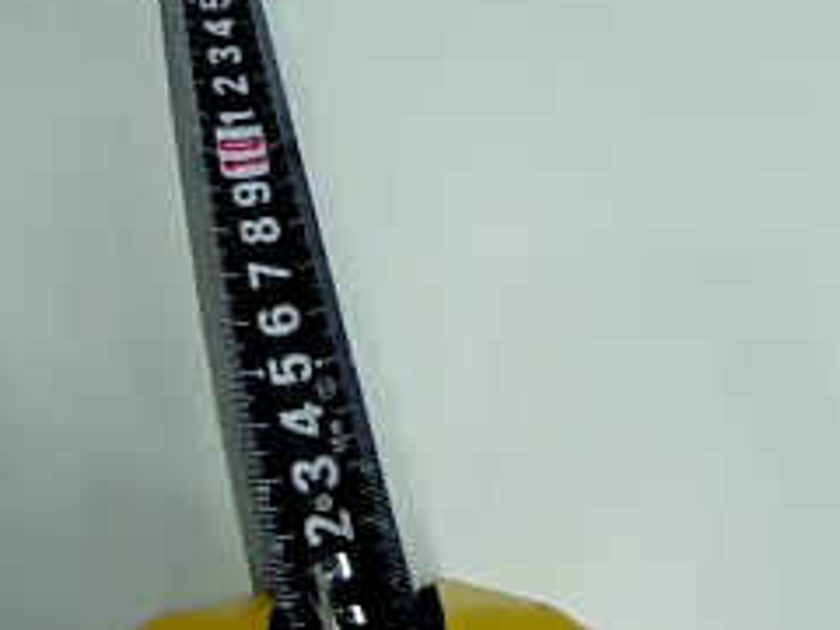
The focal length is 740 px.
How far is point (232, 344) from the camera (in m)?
0.138
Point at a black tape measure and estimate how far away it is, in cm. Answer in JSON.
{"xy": [299, 439], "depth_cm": 12.7}
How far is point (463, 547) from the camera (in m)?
0.131
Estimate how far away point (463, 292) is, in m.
0.156
